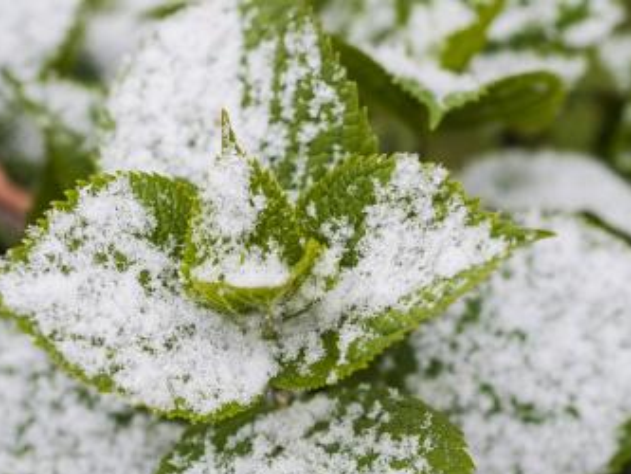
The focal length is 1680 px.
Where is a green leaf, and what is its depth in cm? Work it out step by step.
Pixel: (131, 302)
Endpoints: (40, 222), (249, 404)
Apparent size = sqrt((249 - 40)**2 + (404 - 222)**2) = 277 px
True size ~ 6.0 cm
Distance = focal length * true size / apparent size = 1680 * 6.0 / 277 = 36.4 cm
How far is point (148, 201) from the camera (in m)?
0.37
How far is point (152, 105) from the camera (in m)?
0.41
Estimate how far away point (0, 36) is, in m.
0.47
